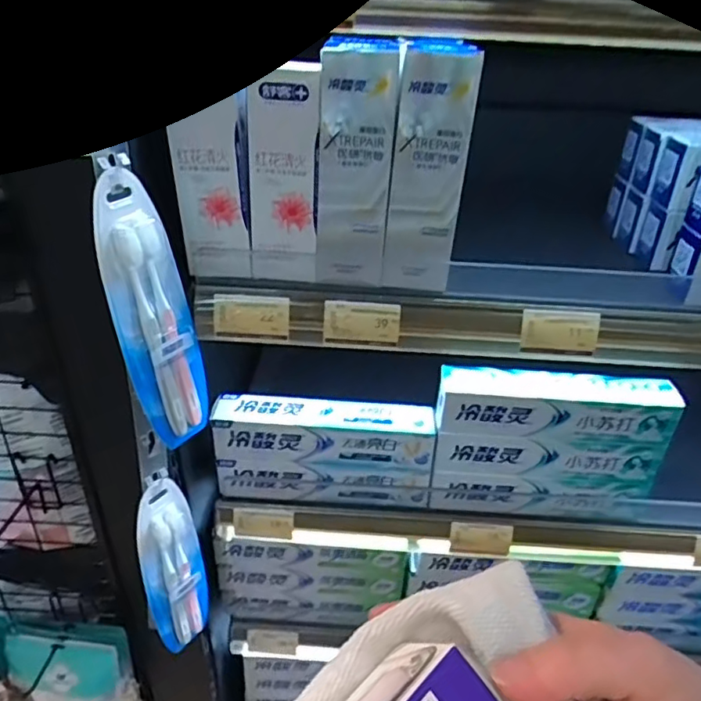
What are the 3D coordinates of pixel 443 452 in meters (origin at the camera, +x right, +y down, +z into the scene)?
(0.097, 0.107, 0.623)

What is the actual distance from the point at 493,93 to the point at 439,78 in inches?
21.97

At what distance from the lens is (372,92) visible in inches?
17.31

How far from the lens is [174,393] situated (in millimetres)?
509

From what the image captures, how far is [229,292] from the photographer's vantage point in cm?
53.4

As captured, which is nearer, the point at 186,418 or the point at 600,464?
the point at 186,418

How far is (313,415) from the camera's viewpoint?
2.056ft

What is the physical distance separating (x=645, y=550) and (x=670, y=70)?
50.9cm

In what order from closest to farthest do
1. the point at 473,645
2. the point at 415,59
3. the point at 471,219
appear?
the point at 473,645
the point at 415,59
the point at 471,219

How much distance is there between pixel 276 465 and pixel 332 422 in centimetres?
8.4

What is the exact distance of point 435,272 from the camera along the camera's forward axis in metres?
0.52

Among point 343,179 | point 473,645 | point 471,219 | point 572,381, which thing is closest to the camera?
point 473,645

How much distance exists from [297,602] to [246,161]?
55.5 cm

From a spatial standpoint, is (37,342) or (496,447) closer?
(37,342)

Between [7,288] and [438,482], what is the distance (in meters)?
0.45

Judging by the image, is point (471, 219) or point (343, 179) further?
point (471, 219)

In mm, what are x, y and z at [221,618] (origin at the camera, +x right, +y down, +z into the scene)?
(-172, 358, 798)

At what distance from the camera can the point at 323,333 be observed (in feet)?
1.73

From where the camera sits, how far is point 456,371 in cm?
60.6

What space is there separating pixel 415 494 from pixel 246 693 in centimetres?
47.5

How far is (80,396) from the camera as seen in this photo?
1.827 feet

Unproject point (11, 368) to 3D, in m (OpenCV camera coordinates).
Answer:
(-0.313, 0.017, 0.551)

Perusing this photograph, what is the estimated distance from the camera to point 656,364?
55.9cm
